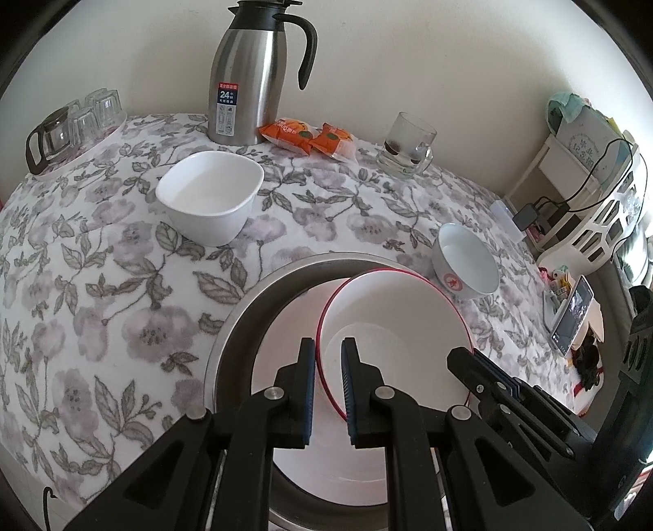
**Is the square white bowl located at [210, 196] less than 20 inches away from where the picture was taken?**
Yes

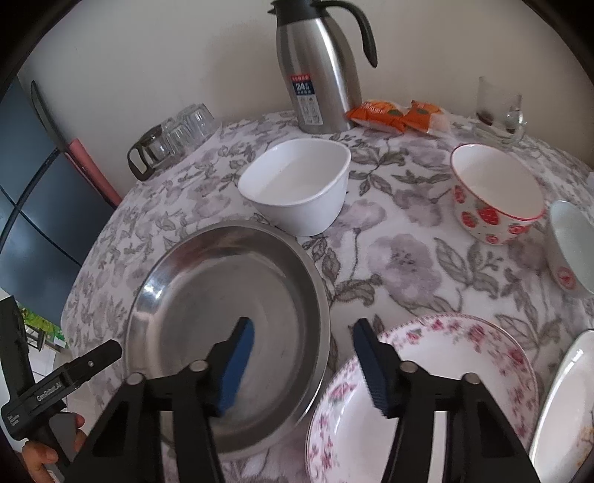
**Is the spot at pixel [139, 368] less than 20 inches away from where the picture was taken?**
Yes

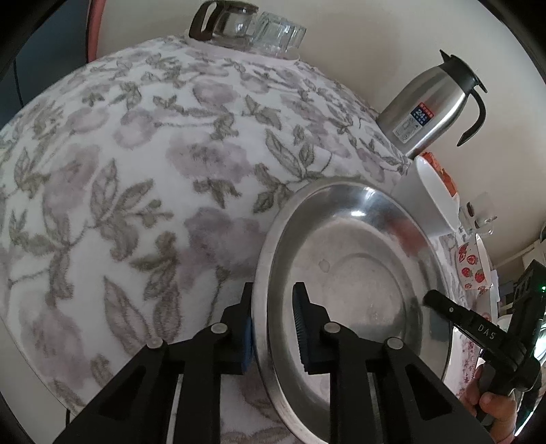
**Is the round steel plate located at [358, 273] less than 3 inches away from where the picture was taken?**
No

